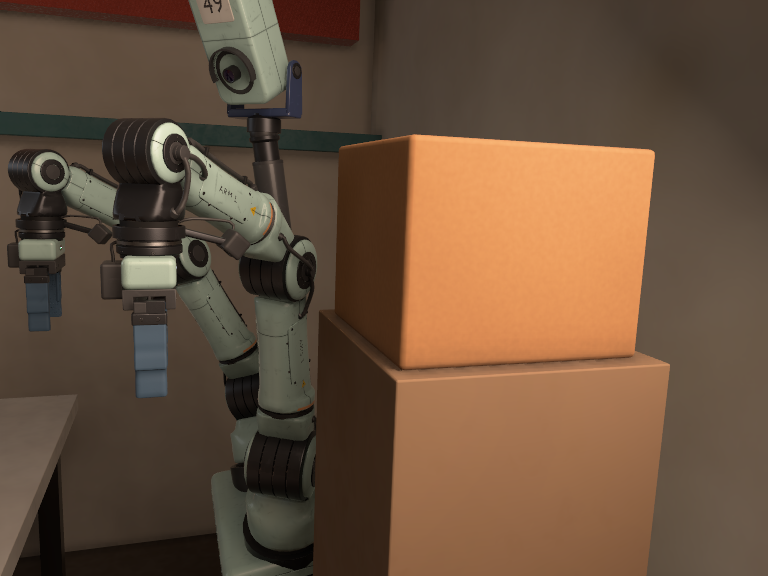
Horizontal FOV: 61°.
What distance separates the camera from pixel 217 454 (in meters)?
2.602

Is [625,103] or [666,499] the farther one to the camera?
[625,103]

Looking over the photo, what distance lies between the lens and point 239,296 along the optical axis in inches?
99.42

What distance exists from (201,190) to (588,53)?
34.07 inches

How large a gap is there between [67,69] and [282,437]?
1.824m

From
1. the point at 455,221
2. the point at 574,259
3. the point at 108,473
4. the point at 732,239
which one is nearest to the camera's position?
the point at 455,221

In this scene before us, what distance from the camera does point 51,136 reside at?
210.4 cm

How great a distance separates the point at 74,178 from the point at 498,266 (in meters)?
0.766

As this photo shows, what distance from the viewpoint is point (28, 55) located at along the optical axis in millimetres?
2176

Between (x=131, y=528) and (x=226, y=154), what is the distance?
4.936ft

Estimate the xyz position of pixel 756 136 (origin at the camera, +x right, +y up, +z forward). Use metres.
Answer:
(0.506, 0.206, 0.879)

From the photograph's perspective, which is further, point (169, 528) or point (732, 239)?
point (169, 528)

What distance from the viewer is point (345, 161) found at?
0.649 meters

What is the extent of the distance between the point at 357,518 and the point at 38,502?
1.180 meters

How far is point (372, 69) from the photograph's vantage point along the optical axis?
2.539 metres

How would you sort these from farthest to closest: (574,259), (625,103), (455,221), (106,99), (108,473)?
(108,473)
(106,99)
(625,103)
(574,259)
(455,221)

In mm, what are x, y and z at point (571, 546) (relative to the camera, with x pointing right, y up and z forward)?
(161, -222, 555)

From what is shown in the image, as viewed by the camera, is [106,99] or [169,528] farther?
[169,528]

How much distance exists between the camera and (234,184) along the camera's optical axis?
0.746 meters

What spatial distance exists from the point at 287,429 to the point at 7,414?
4.315 feet

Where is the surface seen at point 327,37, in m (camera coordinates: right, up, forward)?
(-0.203, 0.899, 2.325)

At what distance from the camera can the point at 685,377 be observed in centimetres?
100.7

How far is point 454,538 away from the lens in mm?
517
